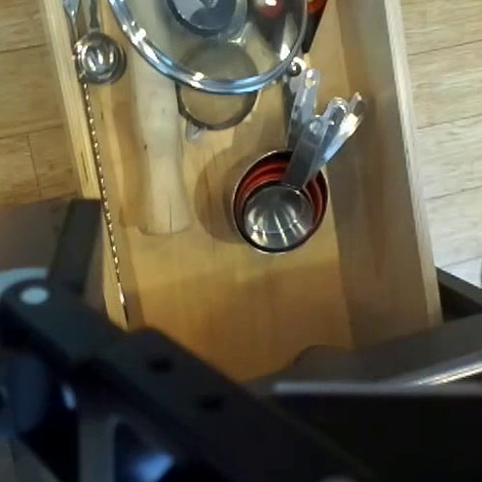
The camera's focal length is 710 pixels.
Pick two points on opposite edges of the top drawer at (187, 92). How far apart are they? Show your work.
Real size ~ 26.6 cm
Edges: (64, 109), (405, 64)
Size in pixels = sqrt((405 - 64)**2 + (109 - 64)**2) = 344 px
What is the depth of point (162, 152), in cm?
57.6
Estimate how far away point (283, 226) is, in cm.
58.8
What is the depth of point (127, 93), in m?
0.600
